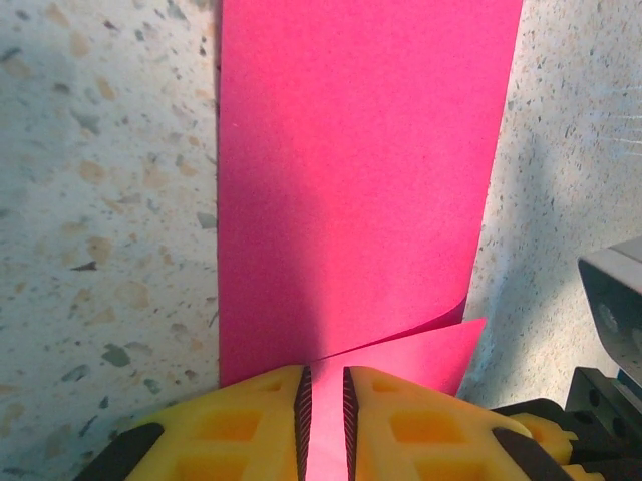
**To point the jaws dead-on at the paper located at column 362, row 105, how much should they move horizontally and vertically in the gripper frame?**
Right 0.3 in; up 2.4 in.

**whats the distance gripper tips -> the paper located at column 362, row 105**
Approximately 2.6 in.

